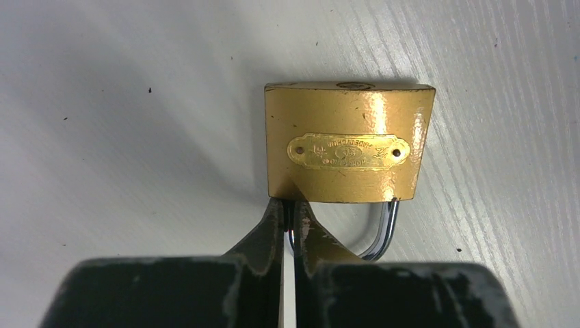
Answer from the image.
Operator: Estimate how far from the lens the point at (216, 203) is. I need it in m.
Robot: 0.149 metres.
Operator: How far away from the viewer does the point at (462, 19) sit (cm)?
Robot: 11.4 centimetres.
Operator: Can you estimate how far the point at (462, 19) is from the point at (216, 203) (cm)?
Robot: 13.4 centimetres.
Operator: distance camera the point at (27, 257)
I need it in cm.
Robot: 16.4 centimetres.
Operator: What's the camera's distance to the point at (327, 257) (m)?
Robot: 0.077 metres.
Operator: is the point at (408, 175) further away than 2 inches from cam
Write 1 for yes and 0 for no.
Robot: 1
